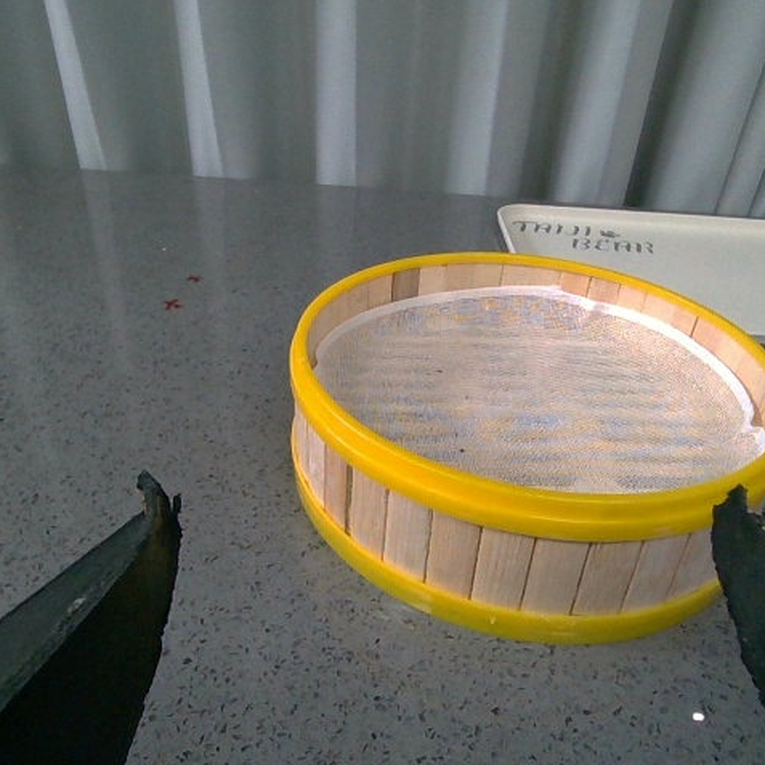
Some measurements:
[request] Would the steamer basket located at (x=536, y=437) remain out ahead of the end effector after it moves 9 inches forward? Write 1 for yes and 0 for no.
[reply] 0
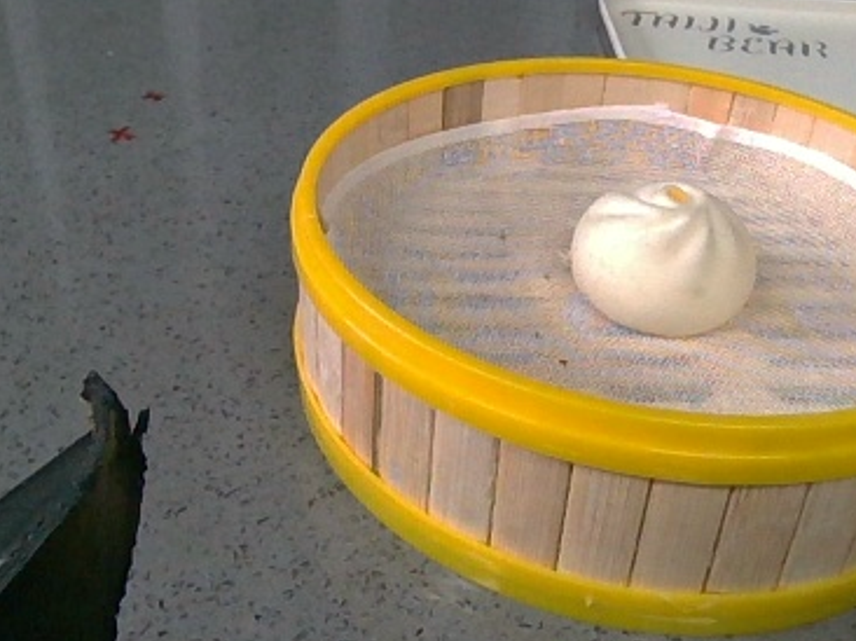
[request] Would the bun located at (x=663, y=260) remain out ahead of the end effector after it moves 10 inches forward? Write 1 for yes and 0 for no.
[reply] 0
